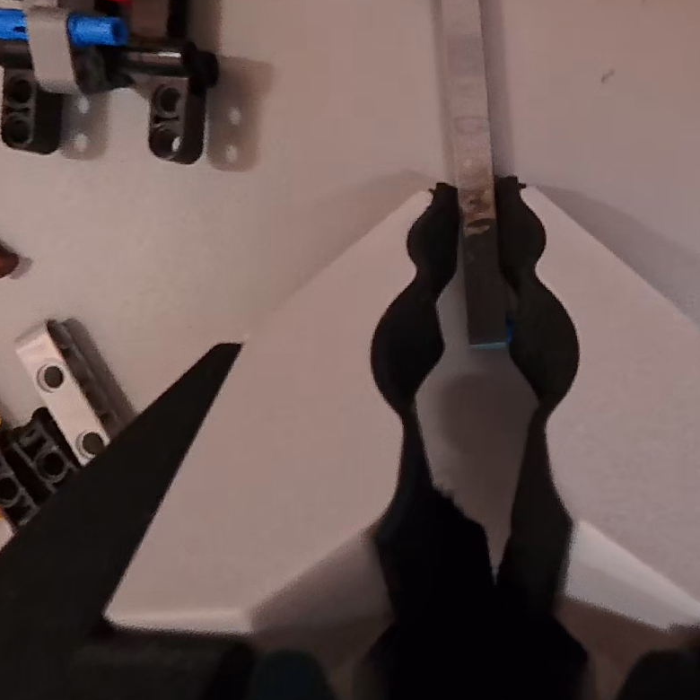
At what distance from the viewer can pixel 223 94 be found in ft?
0.52

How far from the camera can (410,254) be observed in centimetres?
11.7

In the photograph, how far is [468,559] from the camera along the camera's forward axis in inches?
6.19

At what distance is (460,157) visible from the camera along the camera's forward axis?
14.2 cm

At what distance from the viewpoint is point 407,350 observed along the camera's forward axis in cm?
10.1
